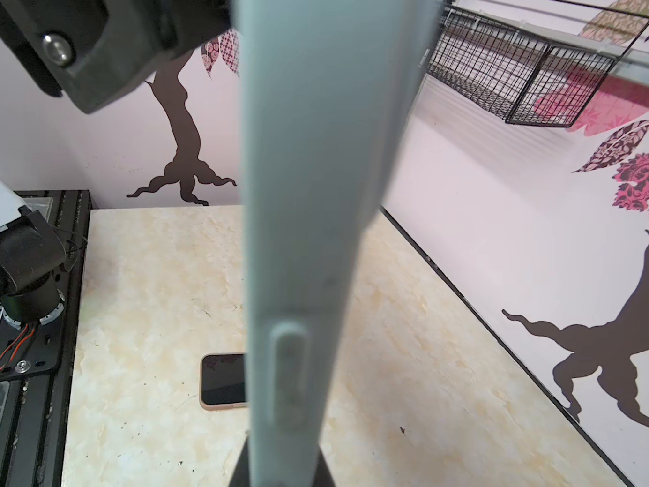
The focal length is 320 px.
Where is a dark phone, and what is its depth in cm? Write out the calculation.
Location: (222, 387)
Edge pixels: (221, 354), (223, 407)
Span in pixels = sqrt((223 - 221)^2 + (407 - 354)^2) = 53 px
True span: about 6.9 cm
Depth = focal length * true span / span in pixels = 320 * 6.9 / 53 = 41.7 cm
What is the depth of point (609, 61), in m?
0.43
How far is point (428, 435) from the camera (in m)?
0.44
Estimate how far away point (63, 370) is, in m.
0.40
